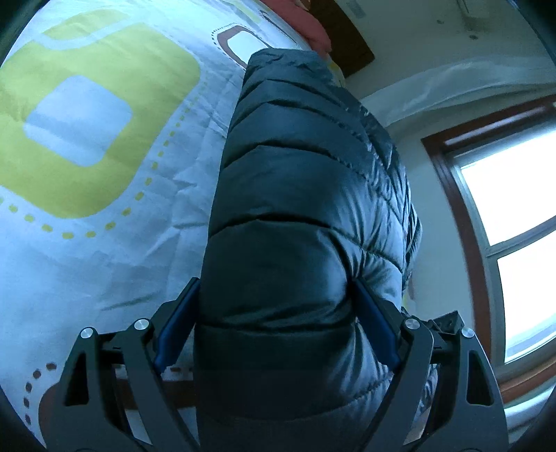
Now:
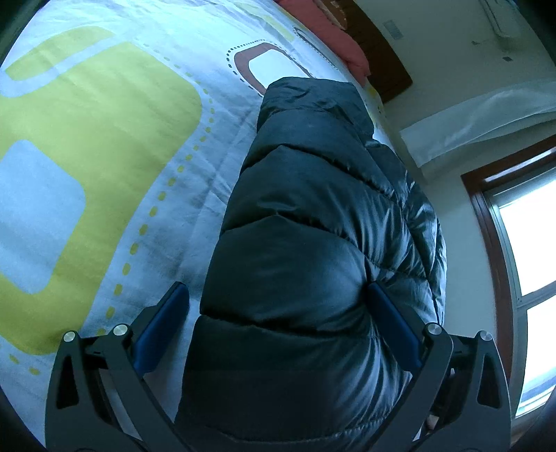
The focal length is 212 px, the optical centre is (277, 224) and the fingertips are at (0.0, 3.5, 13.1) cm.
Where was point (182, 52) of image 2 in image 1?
[180, 32]
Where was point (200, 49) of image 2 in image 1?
[191, 30]
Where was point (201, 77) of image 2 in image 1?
[195, 49]
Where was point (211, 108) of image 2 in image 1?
[206, 70]
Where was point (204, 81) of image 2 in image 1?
[197, 52]
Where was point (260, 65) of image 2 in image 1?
[236, 43]
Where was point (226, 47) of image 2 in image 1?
[210, 29]
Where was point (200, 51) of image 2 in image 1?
[191, 32]
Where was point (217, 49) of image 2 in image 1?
[203, 31]
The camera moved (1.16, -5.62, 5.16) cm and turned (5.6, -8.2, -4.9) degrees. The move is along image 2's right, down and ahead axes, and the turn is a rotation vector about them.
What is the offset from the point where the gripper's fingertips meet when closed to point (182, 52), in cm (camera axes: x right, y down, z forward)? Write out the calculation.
Same point in image 1: (180, 32)
Lens distortion: too large to triangulate
Estimated depth ≈ 11.7 cm
Right of the camera ≈ -7.7 cm
Down from the camera ≈ -13.9 cm
From the fingertips = (right, down, depth) - fingertips = (-7.7, -13.9, 11.7) - (0.0, 3.5, 13.1) = (-7.7, -17.4, -1.4) cm
Between the fingers? no
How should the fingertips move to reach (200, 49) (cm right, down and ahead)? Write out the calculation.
Same point in image 1: (191, 30)
Lens distortion: too large to triangulate
Estimated depth ≈ 13.2 cm
Right of the camera ≈ -6.9 cm
Down from the camera ≈ -15.6 cm
From the fingertips = (right, down, depth) - fingertips = (-6.9, -15.6, 13.2) - (0.0, 3.5, 13.1) = (-6.9, -19.1, 0.1) cm
Between the fingers? no
